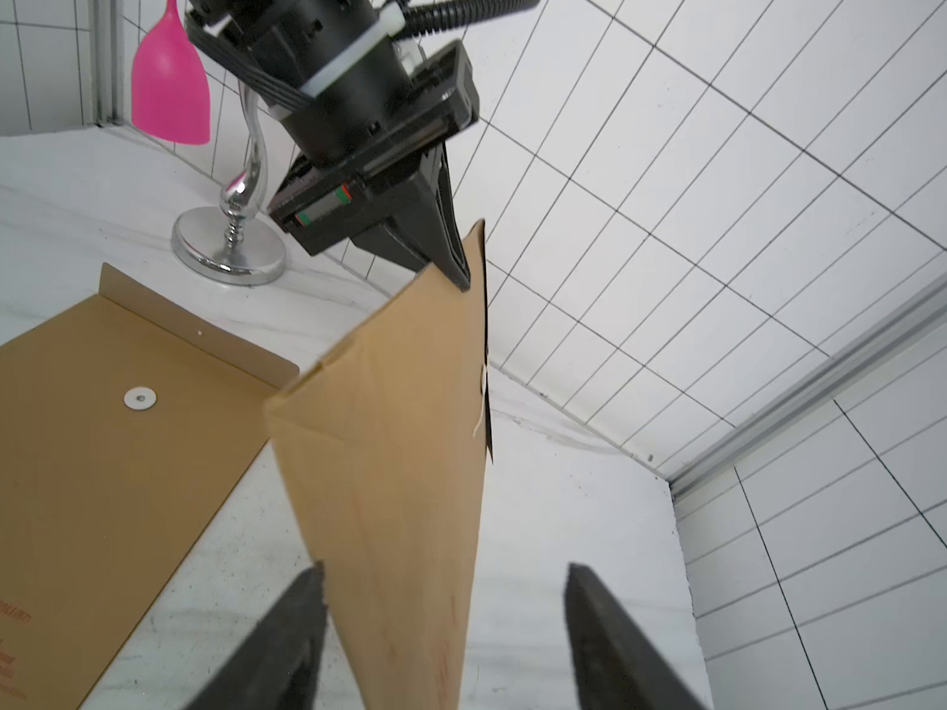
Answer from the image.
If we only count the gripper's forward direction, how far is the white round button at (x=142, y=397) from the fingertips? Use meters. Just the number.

0.277

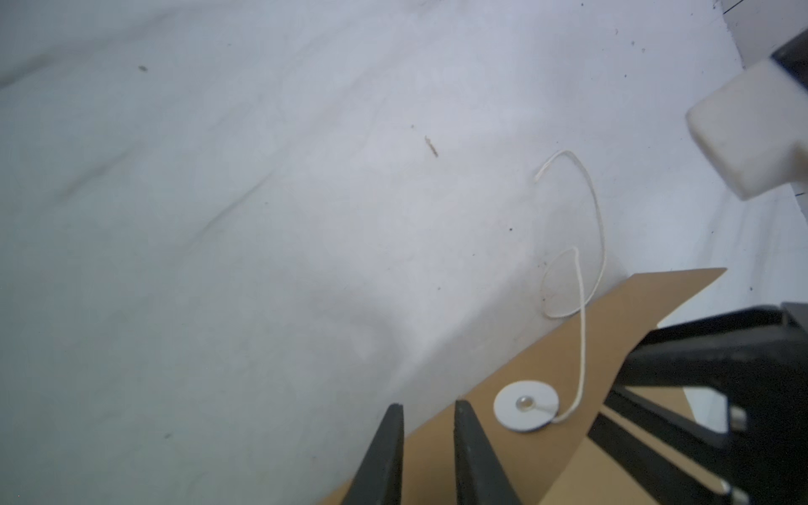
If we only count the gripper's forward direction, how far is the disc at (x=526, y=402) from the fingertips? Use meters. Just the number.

0.006

